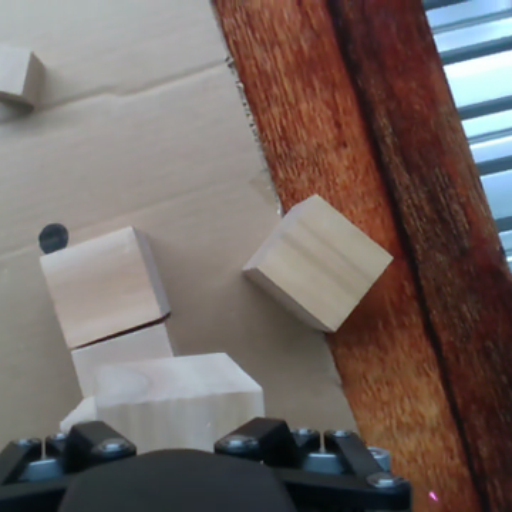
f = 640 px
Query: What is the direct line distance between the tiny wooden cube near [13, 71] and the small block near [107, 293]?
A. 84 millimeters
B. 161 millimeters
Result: B
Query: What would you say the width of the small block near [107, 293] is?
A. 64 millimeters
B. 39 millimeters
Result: A
